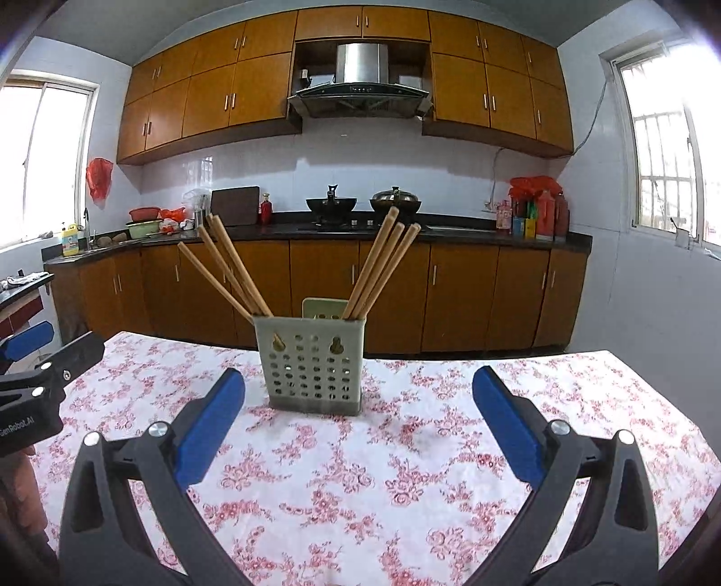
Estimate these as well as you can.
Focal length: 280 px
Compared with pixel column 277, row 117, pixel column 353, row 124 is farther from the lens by thirty-five centimetres.
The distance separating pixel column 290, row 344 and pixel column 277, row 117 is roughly one hundred sixty-seven centimetres.
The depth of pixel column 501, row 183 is one hundred eighty-five centimetres.
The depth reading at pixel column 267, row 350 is thirty-two centimetres.
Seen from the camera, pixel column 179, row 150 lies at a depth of one hundred seventy-two centimetres.
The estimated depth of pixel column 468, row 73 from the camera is one hundred twenty-nine centimetres.
